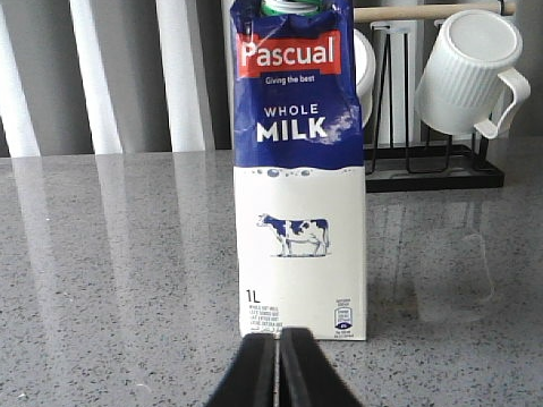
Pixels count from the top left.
Would you say the cup at (476, 50) is wider than 70 millimetres? Return JSON.
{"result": true}
